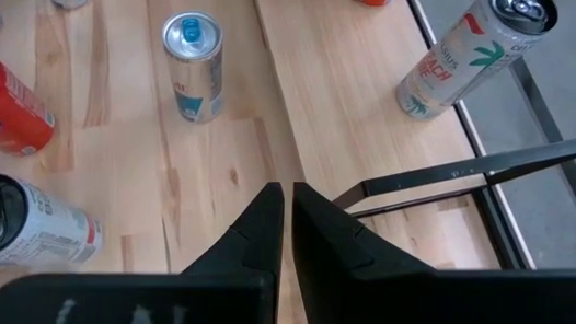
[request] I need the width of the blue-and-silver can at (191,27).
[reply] Looks like 5 cm.
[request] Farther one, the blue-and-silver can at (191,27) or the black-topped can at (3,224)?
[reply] The blue-and-silver can is further away.
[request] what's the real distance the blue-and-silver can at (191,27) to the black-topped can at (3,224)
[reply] Roughly 20 cm.
